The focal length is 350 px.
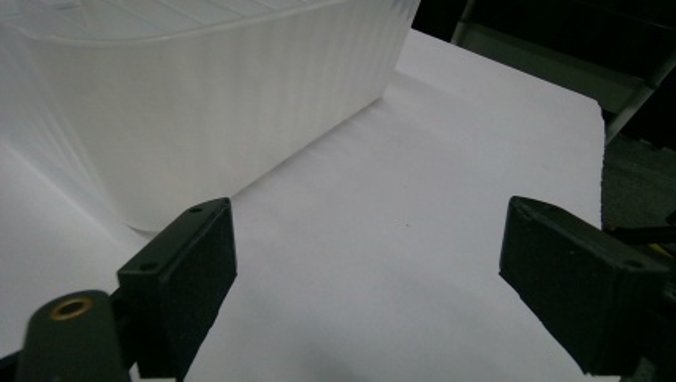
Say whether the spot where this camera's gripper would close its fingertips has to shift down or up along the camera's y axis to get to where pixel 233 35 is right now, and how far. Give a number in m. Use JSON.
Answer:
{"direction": "up", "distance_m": 0.061}

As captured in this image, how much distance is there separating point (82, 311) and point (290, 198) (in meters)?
0.136

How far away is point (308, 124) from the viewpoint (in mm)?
208

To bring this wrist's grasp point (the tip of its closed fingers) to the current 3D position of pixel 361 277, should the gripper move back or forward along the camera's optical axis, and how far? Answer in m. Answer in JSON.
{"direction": "forward", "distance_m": 0.051}

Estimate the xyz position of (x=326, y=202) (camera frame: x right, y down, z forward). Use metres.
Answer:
(-0.006, 0.007, 0.194)

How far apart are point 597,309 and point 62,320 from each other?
0.094 meters

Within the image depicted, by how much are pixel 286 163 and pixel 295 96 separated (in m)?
0.047

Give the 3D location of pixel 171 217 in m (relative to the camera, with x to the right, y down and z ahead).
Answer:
(-0.074, 0.012, 0.154)

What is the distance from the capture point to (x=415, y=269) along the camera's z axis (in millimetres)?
172

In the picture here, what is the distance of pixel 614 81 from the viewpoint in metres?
1.397

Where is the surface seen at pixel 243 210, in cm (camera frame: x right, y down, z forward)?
(-4.9, 1.1, 17.9)

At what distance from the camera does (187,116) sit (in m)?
0.126

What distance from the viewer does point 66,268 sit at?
0.470 feet

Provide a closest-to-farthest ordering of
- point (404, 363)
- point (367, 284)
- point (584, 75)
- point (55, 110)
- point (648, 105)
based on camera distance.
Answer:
point (55, 110) < point (404, 363) < point (367, 284) < point (584, 75) < point (648, 105)

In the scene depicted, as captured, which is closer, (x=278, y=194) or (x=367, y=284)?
(x=367, y=284)

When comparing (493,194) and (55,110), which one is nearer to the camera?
(55,110)

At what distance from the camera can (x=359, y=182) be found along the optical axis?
0.693 ft

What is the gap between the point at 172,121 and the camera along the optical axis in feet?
0.401

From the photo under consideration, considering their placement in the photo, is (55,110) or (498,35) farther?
(498,35)

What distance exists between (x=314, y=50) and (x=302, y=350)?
0.443 feet

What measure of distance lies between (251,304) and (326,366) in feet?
0.129

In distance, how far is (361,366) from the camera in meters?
0.134

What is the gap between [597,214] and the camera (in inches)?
9.00

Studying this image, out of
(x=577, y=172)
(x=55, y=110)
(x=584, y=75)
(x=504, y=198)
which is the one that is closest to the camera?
(x=55, y=110)

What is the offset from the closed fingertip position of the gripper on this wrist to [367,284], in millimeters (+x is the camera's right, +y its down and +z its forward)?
(5, 37, 49)

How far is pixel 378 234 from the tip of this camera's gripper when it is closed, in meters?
0.075

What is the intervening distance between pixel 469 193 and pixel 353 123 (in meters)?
0.096
